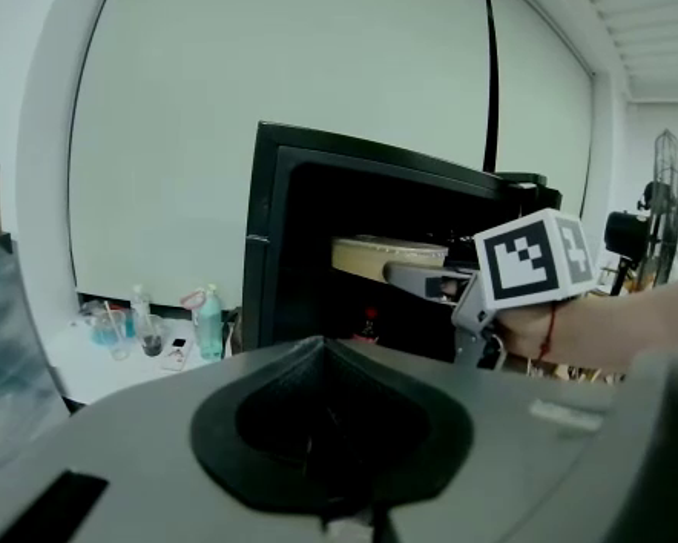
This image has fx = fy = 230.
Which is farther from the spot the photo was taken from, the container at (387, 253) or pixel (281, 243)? the container at (387, 253)
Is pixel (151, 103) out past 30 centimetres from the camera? yes
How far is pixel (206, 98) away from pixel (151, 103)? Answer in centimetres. roughly 19.1 centimetres
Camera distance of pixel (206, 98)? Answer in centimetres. roughly 52.8 centimetres
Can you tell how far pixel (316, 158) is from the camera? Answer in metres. roughly 0.199 metres
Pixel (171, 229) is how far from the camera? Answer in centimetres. roughly 64.5 centimetres
